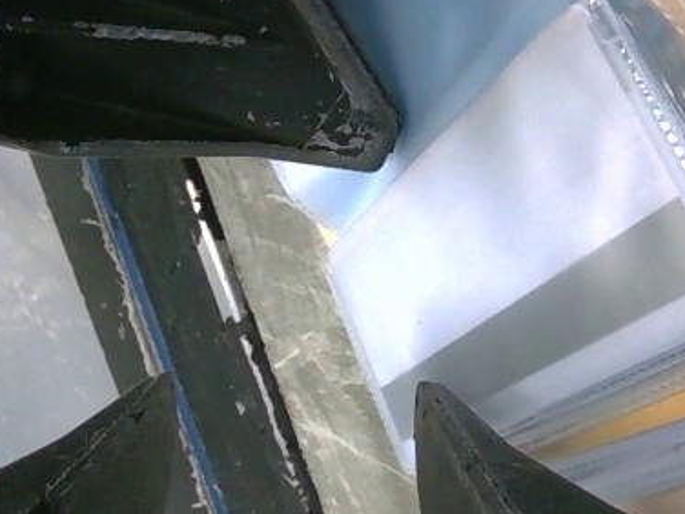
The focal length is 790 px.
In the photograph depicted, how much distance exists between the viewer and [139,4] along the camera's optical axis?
5.33 inches

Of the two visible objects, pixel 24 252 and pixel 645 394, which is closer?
pixel 645 394

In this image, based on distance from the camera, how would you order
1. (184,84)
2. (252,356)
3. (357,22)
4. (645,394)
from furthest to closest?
(252,356), (357,22), (184,84), (645,394)

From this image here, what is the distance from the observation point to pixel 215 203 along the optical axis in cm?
24.8

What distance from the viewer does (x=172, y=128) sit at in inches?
5.92

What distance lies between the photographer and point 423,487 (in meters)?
0.128

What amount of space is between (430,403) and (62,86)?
0.282 ft

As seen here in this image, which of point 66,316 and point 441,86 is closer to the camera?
point 441,86

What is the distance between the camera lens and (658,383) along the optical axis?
0.123 m

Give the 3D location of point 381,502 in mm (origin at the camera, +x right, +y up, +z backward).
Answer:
(11, -71, -226)

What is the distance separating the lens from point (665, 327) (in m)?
0.119

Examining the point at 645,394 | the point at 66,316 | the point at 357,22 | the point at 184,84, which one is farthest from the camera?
the point at 66,316

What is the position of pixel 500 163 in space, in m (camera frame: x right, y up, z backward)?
(0.028, 0.017, -0.143)

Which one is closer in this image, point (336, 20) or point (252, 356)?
point (336, 20)

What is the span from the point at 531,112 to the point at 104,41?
0.075 metres

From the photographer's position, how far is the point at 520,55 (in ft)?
0.454

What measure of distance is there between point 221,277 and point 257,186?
43 millimetres

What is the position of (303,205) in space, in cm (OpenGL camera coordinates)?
(-1.0, 1.3, -20.3)

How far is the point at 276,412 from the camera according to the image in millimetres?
256

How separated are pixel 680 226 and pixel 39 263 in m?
0.327

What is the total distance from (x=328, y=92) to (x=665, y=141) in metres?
0.063

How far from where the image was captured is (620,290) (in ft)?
0.408

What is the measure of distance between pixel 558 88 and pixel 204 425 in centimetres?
21.0
